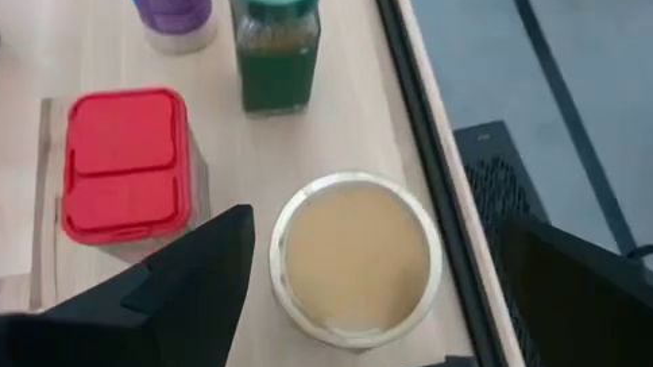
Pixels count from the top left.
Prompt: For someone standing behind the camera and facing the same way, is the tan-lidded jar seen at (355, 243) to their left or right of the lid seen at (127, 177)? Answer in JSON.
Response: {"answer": "right"}

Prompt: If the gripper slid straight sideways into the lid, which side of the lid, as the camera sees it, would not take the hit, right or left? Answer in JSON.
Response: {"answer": "left"}

